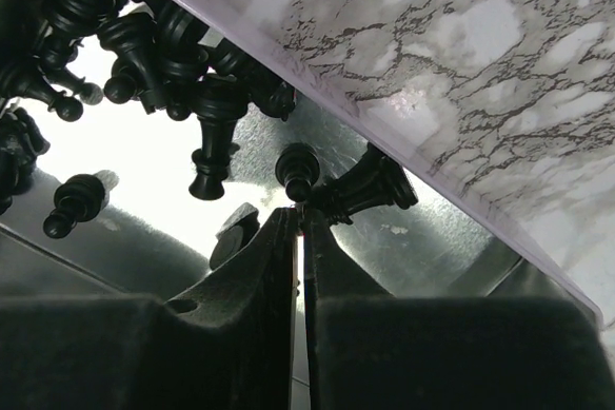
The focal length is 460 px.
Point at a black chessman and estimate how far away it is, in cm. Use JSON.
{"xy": [79, 196], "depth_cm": 15.6}
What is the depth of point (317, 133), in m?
0.16
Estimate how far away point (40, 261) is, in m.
0.17
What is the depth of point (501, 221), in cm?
17.6
